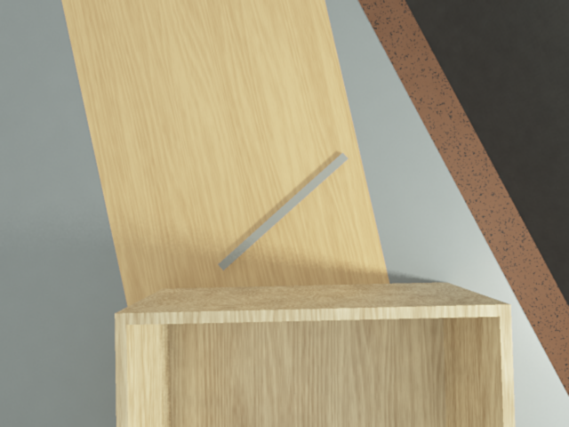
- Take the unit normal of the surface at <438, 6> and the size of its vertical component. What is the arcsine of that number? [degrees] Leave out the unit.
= 0
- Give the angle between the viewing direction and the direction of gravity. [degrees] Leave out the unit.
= 1
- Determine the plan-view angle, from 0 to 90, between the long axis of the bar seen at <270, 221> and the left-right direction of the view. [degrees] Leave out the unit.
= 42
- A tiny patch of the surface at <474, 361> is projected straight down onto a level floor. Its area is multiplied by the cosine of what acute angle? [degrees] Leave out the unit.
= 90
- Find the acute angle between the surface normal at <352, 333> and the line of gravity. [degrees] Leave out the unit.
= 0
